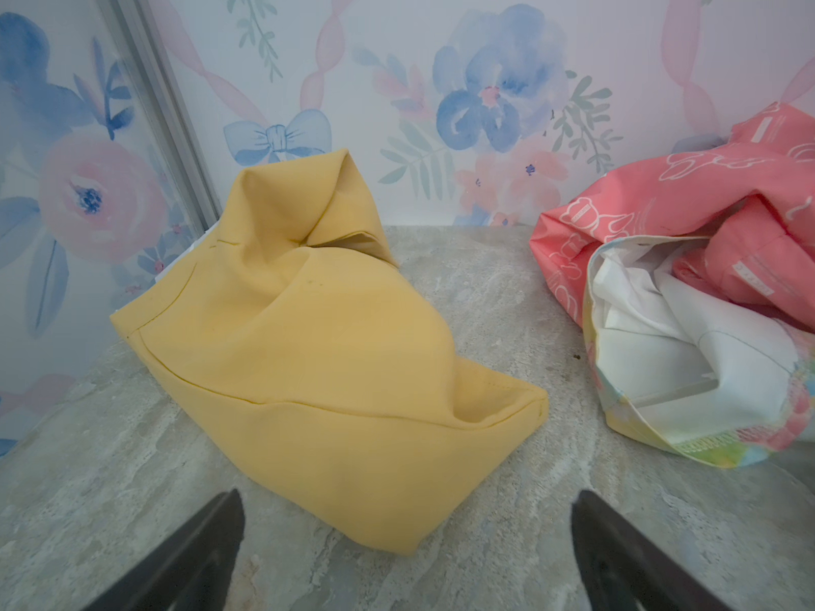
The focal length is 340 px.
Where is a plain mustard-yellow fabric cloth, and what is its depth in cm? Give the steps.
Location: (282, 332)
Edge pixels: (217, 228), (466, 496)
Size in the image = √((466 − 217)² + (496 − 228)²) = 366 px
Physical size ≈ 22.5 cm
Distance from the camera = focal length × physical size ÷ size in the image = 340 × 22.5 ÷ 366 = 20.9 cm
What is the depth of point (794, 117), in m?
0.304
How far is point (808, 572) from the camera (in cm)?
17.1
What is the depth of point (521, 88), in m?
0.395
